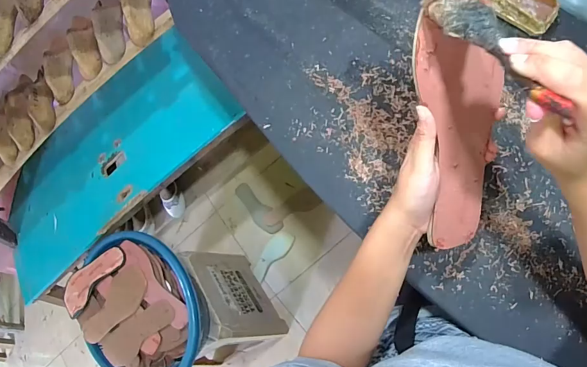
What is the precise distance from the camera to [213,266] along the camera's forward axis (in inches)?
47.07

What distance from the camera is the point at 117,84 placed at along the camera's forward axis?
1.042m

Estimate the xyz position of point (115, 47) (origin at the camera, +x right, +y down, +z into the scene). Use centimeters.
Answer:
(-37.9, -24.6, 71.8)

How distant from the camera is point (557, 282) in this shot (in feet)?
1.249

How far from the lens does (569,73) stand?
6.06 inches

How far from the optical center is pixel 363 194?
48.5cm

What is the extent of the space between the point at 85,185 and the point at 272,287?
2.358ft

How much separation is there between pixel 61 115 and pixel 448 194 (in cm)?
79.8

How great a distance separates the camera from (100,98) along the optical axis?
1.058 m

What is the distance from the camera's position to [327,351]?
391 mm

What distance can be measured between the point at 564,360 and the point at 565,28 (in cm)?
47.3

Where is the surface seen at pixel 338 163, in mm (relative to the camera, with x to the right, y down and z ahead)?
(59, -26, 509)

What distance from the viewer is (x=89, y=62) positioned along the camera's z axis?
2.366 ft

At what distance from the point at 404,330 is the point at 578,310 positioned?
0.701ft

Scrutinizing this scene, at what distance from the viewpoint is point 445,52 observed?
11.18 inches

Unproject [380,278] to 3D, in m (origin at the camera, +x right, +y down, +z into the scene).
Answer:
(0.078, 0.092, 0.366)
